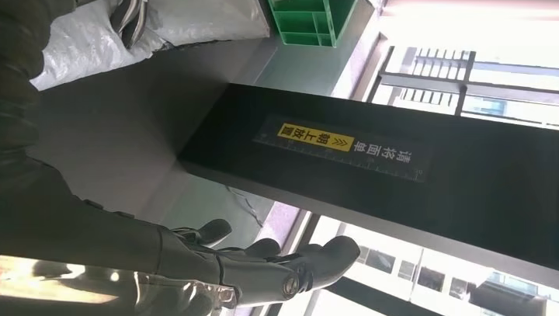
Distance between the surface at x=547, y=186 and the surface at x=223, y=130 please
Measure in inches. Answer in JSON.
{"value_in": 12.6}
How far from the camera would you say the surface at x=424, y=196 is? Measure in inches. Answer in JSON.
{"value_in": 11.7}
Please report the distance between the lens and the surface at x=251, y=101. Measure in inches. Answer in JSON.
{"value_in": 16.7}
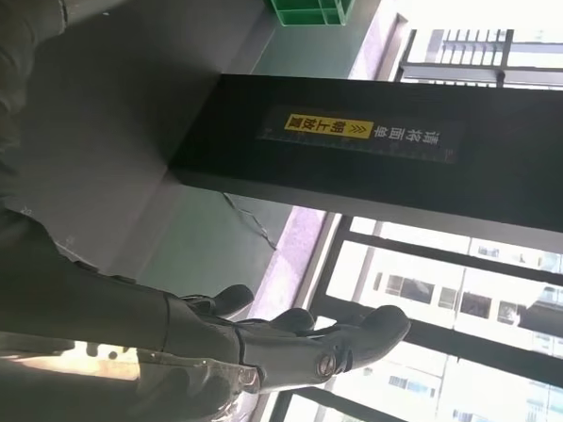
Distance between the surface at x=549, y=167 and the surface at x=345, y=122 please
Measure in inches. Answer in JSON.
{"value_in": 6.6}
How far from the camera would you say the surface at x=271, y=160 is? Measure in inches. Answer in JSON.
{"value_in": 15.0}
Please report the distance between the lens and the surface at x=153, y=135. Measure in inches. Answer in JSON.
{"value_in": 15.5}
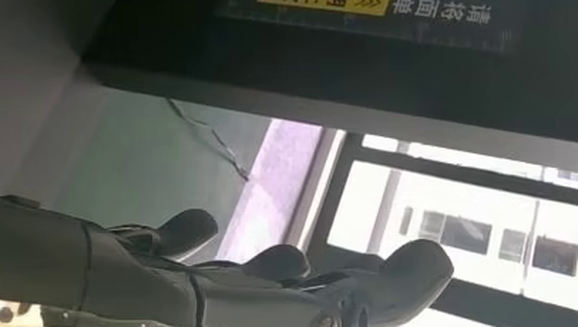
Distance between the surface at x=555, y=135 and the surface at x=436, y=26 please
Measure in inches. Answer in JSON.
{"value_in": 3.5}
How far from the camera would you say the surface at x=254, y=24 is? Measure in inches. Answer in JSON.
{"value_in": 14.7}
Please report the distance between the lens and the surface at x=479, y=40. Measure in inches. Answer in JSON.
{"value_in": 12.8}
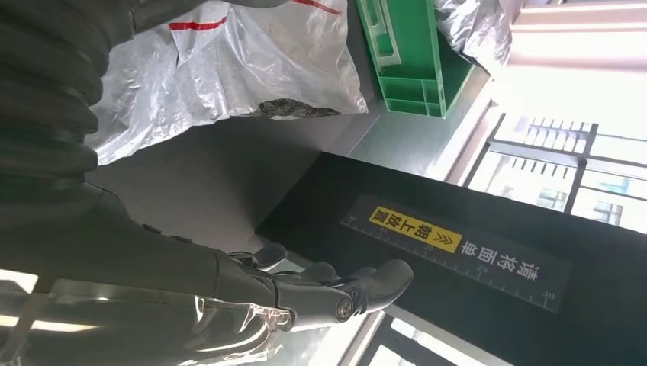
Distance between the surface at x=400, y=238 and the surface at x=569, y=286 please
Measure in inches. Answer in JSON.
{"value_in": 4.9}
How far from the camera would you say the surface at x=391, y=232 is? Measure in inches. Answer in JSON.
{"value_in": 11.9}
Please report the distance between the lens and the surface at x=569, y=286. Measure in inches. Answer in JSON.
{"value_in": 9.0}
